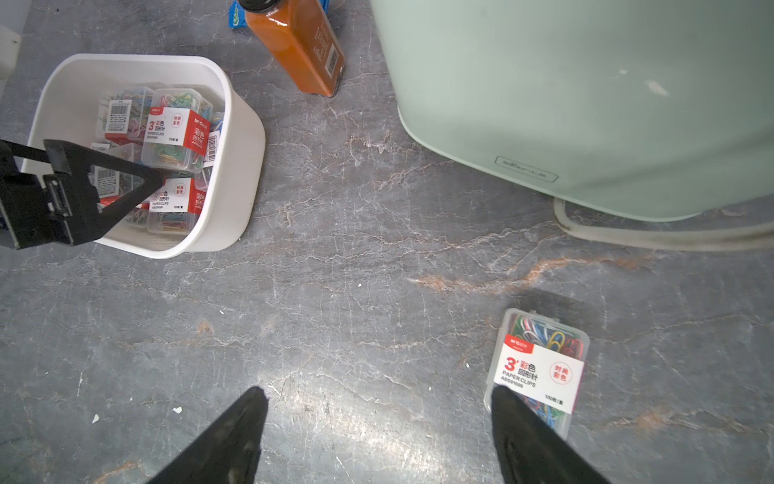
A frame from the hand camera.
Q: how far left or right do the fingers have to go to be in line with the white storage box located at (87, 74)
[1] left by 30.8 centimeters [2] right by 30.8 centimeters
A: [1] left by 30.8 centimeters
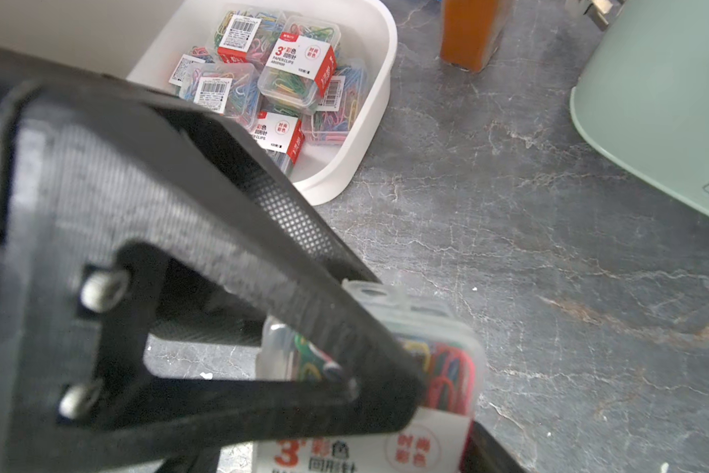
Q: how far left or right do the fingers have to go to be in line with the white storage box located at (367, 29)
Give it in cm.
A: Right by 2.0 centimeters
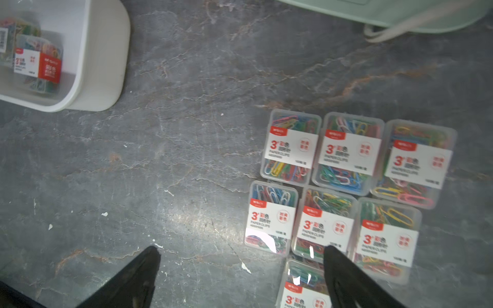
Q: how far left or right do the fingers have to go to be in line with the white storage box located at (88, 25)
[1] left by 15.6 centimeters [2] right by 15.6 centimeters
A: [1] left by 15.6 centimeters
